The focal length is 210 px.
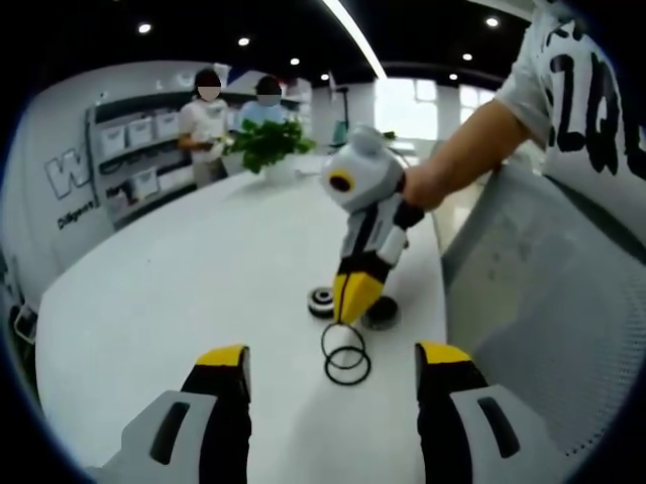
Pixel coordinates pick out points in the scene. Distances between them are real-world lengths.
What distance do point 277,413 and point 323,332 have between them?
104mm

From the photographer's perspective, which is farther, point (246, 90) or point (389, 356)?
point (246, 90)

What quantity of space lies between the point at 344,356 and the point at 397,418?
3.31 inches

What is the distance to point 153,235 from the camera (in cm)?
51.6

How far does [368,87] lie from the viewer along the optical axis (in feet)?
13.084

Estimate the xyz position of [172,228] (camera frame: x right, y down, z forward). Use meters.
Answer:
(-0.503, -0.062, 0.551)

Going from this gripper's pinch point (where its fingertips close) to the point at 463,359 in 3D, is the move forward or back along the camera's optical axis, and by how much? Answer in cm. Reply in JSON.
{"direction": "back", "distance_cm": 4.2}

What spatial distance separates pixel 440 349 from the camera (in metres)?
0.088

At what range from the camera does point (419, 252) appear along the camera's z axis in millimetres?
352

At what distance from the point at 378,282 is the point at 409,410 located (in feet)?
0.403

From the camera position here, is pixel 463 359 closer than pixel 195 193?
Yes

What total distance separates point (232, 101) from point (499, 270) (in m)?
3.328

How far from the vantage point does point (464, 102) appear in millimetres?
3335

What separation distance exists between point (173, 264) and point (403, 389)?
453 mm

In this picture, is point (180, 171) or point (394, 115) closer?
point (180, 171)

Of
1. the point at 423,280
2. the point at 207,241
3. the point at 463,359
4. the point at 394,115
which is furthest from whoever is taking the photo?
the point at 394,115

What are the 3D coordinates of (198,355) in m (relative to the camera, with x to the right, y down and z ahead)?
(-0.149, 0.123, 0.189)

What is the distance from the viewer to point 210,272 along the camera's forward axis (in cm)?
33.4

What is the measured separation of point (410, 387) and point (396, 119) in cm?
522.5

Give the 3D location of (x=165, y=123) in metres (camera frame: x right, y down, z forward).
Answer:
(-1.638, -1.241, 1.392)

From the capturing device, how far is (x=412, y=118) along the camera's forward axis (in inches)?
157.07

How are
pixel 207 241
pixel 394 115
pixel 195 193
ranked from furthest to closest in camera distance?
1. pixel 394 115
2. pixel 195 193
3. pixel 207 241

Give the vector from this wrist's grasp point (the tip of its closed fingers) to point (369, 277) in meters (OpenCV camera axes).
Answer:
(0.032, -0.033, 0.066)

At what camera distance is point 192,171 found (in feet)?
6.859

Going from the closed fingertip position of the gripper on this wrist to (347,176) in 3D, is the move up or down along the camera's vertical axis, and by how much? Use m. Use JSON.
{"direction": "up", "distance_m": 0.129}

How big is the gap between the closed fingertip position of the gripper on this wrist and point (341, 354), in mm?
96

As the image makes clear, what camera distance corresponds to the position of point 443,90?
134.43 inches
